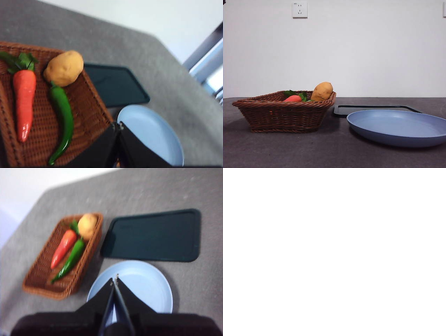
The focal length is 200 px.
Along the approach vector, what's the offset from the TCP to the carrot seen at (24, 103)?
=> 20.6 centimeters.
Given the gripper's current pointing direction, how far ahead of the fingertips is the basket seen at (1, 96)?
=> 17.3 centimeters.
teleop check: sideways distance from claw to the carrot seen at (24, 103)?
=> 16.1 centimeters left.
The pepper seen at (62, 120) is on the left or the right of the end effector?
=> Left.
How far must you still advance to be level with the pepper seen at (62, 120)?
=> 21.9 centimeters.
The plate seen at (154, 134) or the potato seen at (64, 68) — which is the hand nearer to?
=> The potato.
